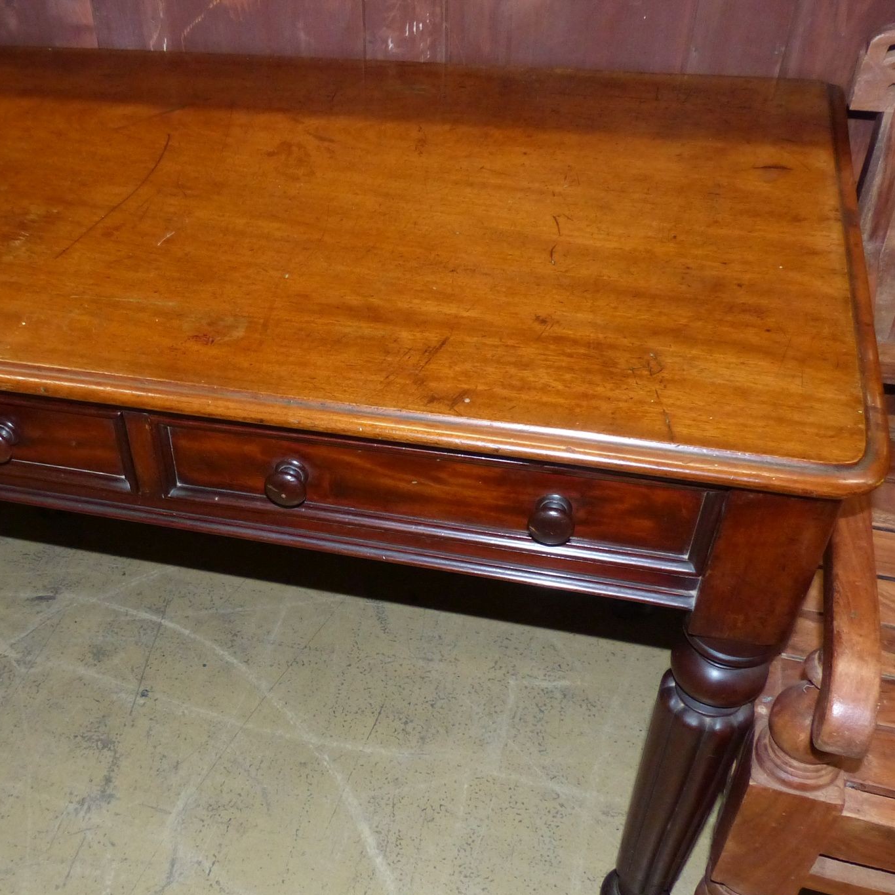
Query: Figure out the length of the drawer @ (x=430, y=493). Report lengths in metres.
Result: 0.45 meters
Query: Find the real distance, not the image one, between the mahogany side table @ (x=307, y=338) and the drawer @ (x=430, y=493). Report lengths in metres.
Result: 0.17 meters
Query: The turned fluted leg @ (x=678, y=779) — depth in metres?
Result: 1.51 meters
